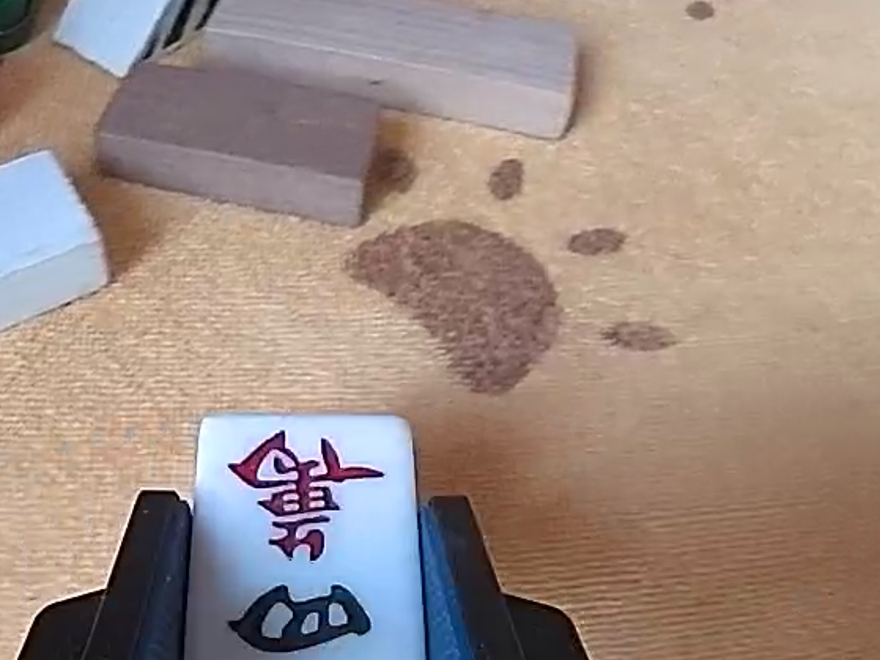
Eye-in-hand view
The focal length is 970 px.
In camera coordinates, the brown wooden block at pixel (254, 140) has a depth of 7.9 inches.
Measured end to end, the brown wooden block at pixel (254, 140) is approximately 2.3 inches.
